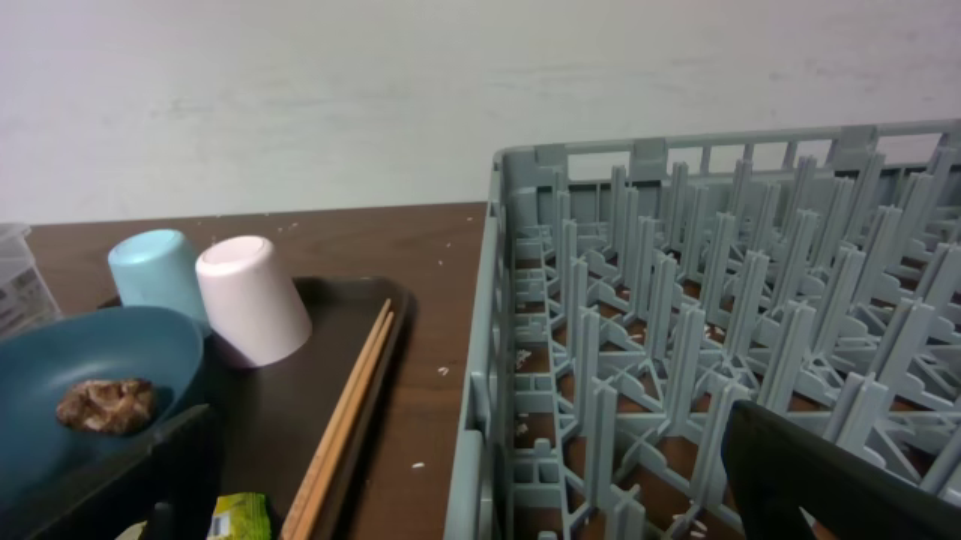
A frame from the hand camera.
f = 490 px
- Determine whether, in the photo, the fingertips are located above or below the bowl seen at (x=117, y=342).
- The fingertips appear below the bowl seen at (x=117, y=342) in the photo.
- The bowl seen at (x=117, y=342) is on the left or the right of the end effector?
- Left, I think.
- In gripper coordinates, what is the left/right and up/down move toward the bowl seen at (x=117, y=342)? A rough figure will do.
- Move 28 cm to the left and 13 cm down.
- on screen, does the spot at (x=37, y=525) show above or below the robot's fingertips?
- The spot at (x=37, y=525) appears below the robot's fingertips in the picture.
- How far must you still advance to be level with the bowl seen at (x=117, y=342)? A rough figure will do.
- It's 24 cm.
